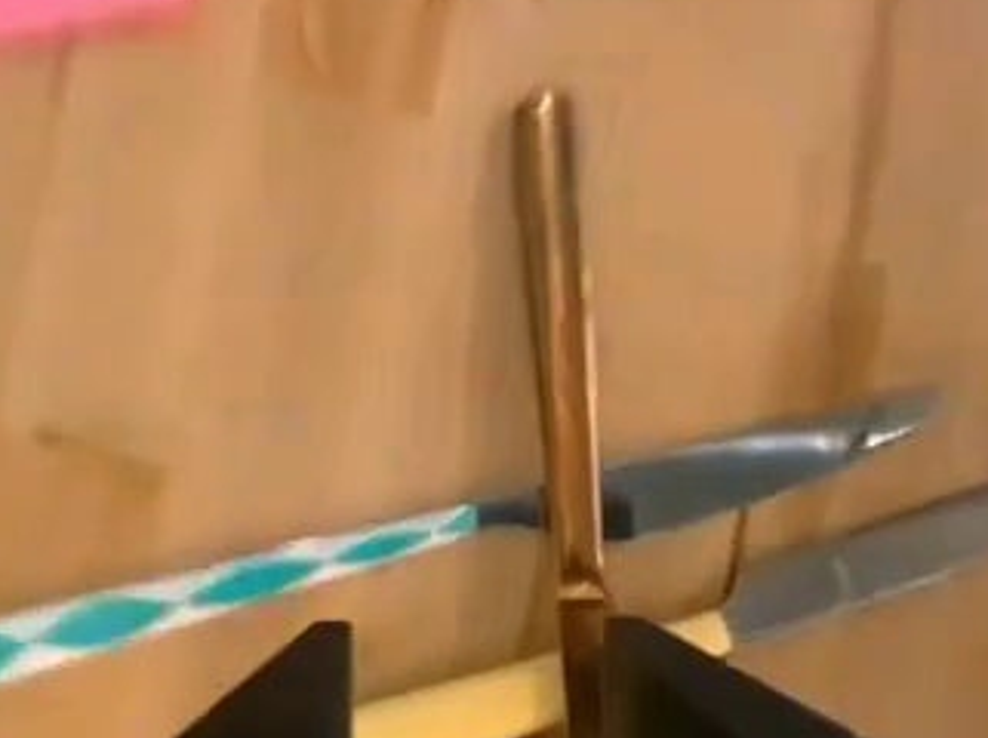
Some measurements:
Query: Drag the teal-patterned knife at (229,588) horizontally toward the nearest side edge of the frame. Which of its sides is at the front, right or left?
Result: left
Query: Would the thin copper-coloured utensil at (552,385) have a smaller row number than the teal-patterned knife at (229,588) in an image array where row 0 is the top?
Result: yes
Query: When pixel columns are numbered from the left, which object has the smaller column index, the thin copper-coloured utensil at (552,385) or the teal-patterned knife at (229,588)?
Result: the teal-patterned knife
